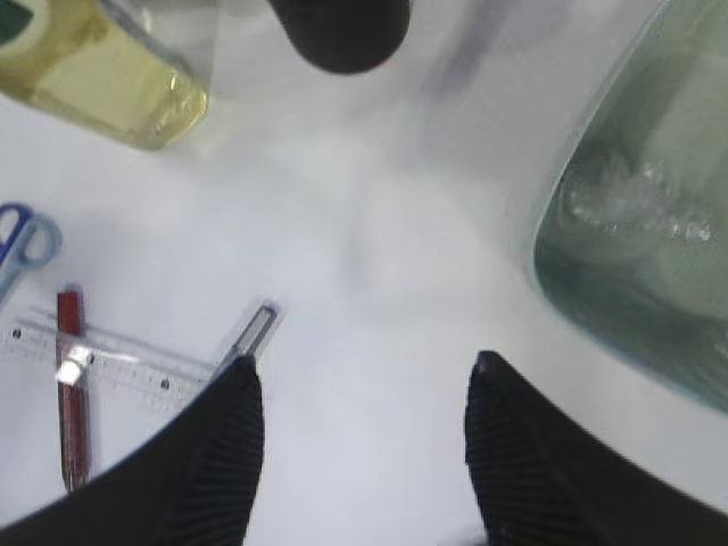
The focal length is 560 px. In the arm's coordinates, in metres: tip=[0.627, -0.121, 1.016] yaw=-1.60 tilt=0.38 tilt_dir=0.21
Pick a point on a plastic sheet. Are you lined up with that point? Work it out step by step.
Plastic sheet: pixel (626, 205)
Going straight down, the gripper lands at: (388, 269)
Gap right in the picture ≈ 0.139 m
Gap up in the picture ≈ 0.039 m
Picture right, in the arm's axes = (cos(yaw), sin(yaw)) = (cos(-1.60), sin(-1.60)) = (-0.029, -1.000)
Picture up, in the arm's axes = (-sin(yaw), cos(yaw)) = (1.000, -0.029)
Move = gap right × picture right + gap up × picture up = 0.139 × (-0.029, -1.000) + 0.039 × (1.000, -0.029) = (0.035, -0.140) m
Target = tip + move = (0.627, -0.121) + (0.035, -0.140) = (0.662, -0.261) m
Distance to move = √(0.035² + (-0.140)²) = 0.144 m
Lined up (within 0.02 m)? 0.144 ≥ 0.02, so no
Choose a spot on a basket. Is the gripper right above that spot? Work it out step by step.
Basket: pixel (648, 228)
Going straight down, the gripper lands at: (388, 269)
Gap right in the picture ≈ 0.152 m
Gap up in the picture ≈ 0.025 m
Picture right, in the arm's axes = (cos(yaw), sin(yaw)) = (cos(-1.60), sin(-1.60)) = (-0.029, -1.000)
Picture up, in the arm's axes = (-sin(yaw), cos(yaw)) = (1.000, -0.029)
Move = gap right × picture right + gap up × picture up = 0.152 × (-0.029, -1.000) + 0.025 × (1.000, -0.029) = (0.021, -0.153) m
Target = tip + move = (0.627, -0.121) + (0.021, -0.153) = (0.648, -0.274) m
Distance to move = √(0.021² + (-0.153)²) = 0.154 m
Lined up (within 0.02 m)? 0.154 ≥ 0.02, so no
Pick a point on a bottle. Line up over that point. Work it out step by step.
Bottle: pixel (104, 80)
Going straight down, the gripper lands at: (388, 269)
Gap right in the picture ≈ -0.135 m
Gap up in the picture ≈ 0.099 m
Picture right, in the arm's axes = (cos(yaw), sin(yaw)) = (cos(-1.60), sin(-1.60)) = (-0.029, -1.000)
Picture up, in the arm's axes = (-sin(yaw), cos(yaw)) = (1.000, -0.029)
Move = gap right × picture right + gap up × picture up = -0.135 × (-0.029, -1.000) + 0.099 × (1.000, -0.029) = (0.103, 0.132) m
Target = tip + move = (0.627, -0.121) + (0.103, 0.132) = (0.730, 0.011) m
Distance to move = √(0.103² + 0.132²) = 0.167 m
Lined up already (within 0.02 m)? 0.167 ≥ 0.02, so no
